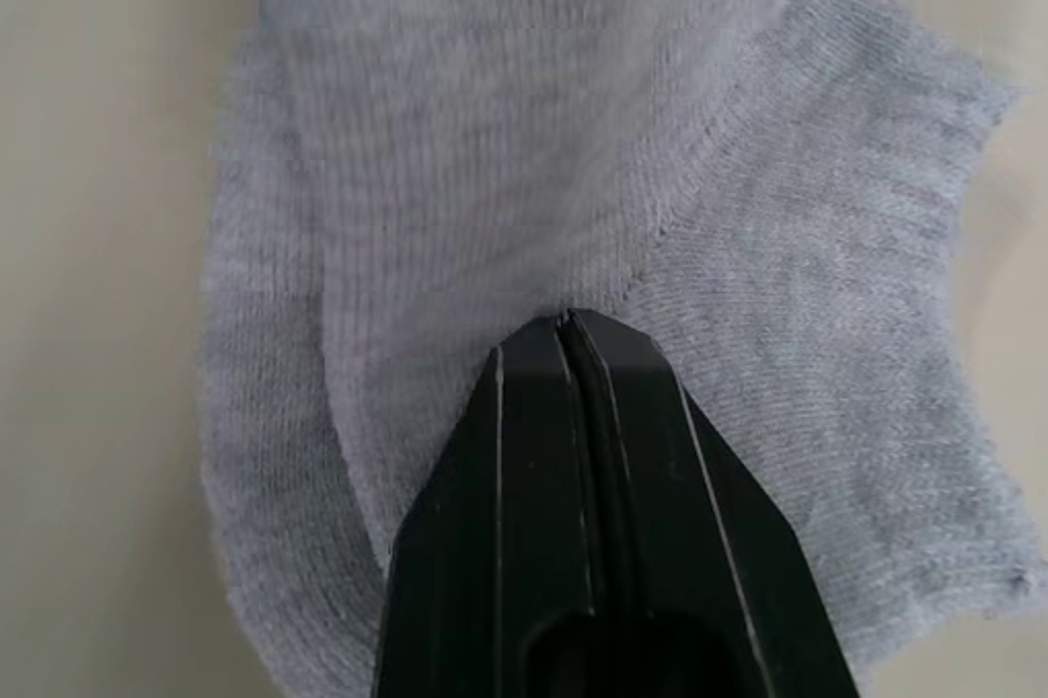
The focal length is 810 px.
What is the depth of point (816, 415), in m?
0.094
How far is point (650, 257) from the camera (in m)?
0.097
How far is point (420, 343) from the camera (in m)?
0.082
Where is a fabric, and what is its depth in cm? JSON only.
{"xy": [566, 64], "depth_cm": 8.4}
